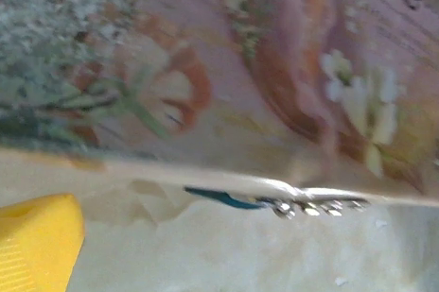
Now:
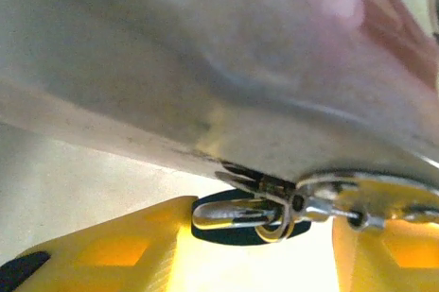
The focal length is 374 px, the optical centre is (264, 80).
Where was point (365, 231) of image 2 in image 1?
moved
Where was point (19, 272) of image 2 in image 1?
on the gripper
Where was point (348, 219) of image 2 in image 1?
on the gripper
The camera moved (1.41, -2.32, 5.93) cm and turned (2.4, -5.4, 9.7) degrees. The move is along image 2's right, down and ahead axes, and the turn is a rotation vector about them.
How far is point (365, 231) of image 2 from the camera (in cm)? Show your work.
Match in image 1: it moved, so can't triangulate
Estimated depth ~ 7.3 cm
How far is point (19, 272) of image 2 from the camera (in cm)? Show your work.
Match in image 1: it moves with the camera, so can't triangulate
Estimated depth ~ 5.9 cm
